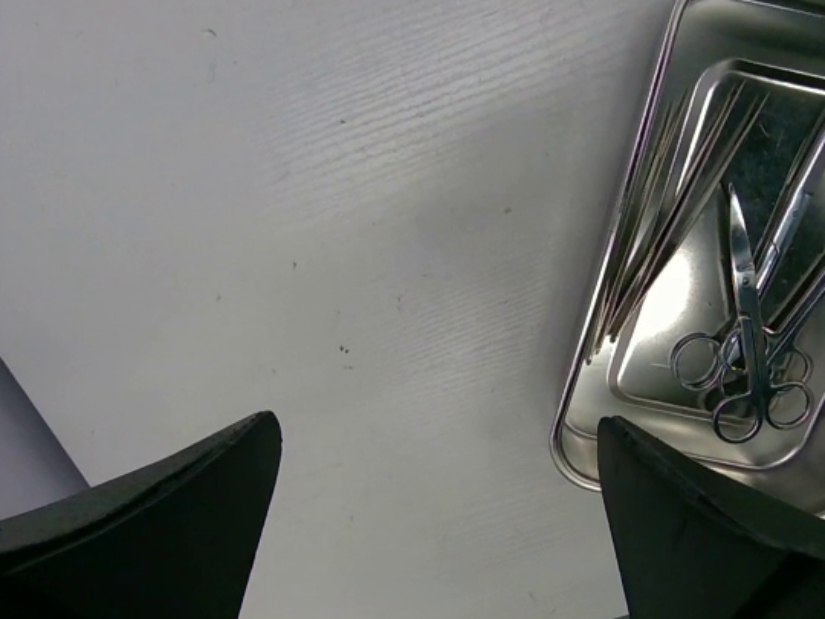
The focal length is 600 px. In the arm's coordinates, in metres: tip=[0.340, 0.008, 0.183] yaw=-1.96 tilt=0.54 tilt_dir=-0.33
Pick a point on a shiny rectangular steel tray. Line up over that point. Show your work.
Shiny rectangular steel tray: pixel (801, 38)
Going straight down, the gripper lands at: (467, 280)
Offset right in the image ≈ 0.148 m
Offset up in the image ≈ 0.111 m
Image right, in the arm's axes = (cos(yaw), sin(yaw)) = (cos(-1.96), sin(-1.96)) = (-0.379, -0.925)
Image up, in the arm's axes = (-sin(yaw), cos(yaw)) = (0.925, -0.379)
Move = offset right * image right + offset up * image up = 0.148 * (-0.379, -0.925) + 0.111 * (0.925, -0.379) = (0.047, -0.179) m
Goal = tip + move = (0.340, 0.008) + (0.047, -0.179) = (0.387, -0.171) m
Distance to move = sqrt(0.047^2 + (-0.179)^2) = 0.185 m
Already lined up (within 0.02 m)? 0.185 >= 0.02, so no
